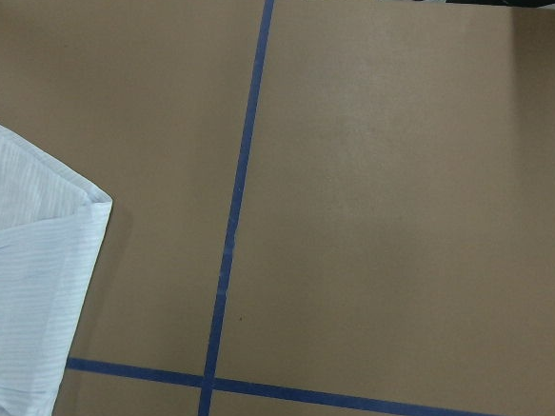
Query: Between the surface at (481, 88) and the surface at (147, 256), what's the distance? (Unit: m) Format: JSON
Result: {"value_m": 0.366}
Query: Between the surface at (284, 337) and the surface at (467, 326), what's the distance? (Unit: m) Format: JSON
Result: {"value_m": 0.160}
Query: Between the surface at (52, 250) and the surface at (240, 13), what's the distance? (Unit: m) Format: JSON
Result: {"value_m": 0.311}
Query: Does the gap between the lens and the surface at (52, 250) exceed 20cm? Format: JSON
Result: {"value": true}
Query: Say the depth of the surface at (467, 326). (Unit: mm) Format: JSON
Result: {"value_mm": 381}
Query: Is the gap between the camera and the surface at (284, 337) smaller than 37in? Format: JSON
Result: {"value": true}
